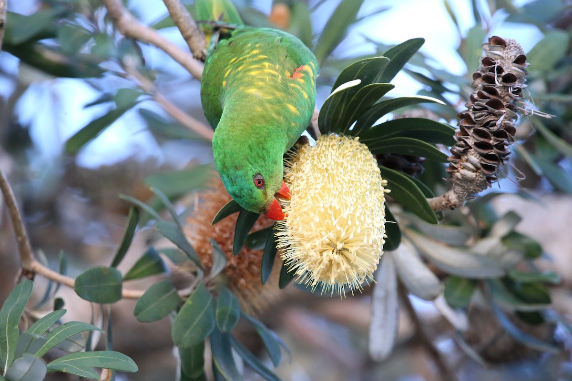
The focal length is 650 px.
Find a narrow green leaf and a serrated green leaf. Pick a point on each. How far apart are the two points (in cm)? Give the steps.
Narrow green leaf: at (387, 109), depth ~ 42.9 cm
Serrated green leaf: at (411, 131), depth ~ 45.1 cm
Difference in the image plane ~ 2.4 cm
Depth difference = 45.1 - 42.9 = 2.2 cm
Distance = sqrt(difference in the image plane**2 + depth difference**2) = sqrt(2.4**2 + 2.2**2) = 3.3 cm
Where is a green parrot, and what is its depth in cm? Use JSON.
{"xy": [257, 111], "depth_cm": 42.2}
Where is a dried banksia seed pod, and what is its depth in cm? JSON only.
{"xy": [488, 120], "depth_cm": 39.2}
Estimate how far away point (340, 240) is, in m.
0.391
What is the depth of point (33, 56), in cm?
64.3
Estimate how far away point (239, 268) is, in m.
0.543
